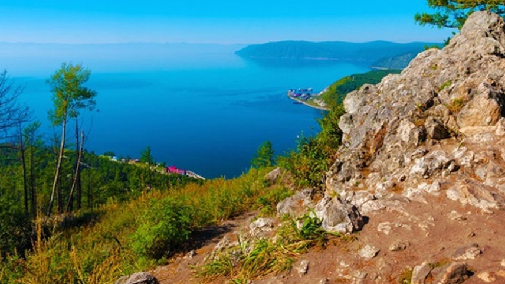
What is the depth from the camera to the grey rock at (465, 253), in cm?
396.3
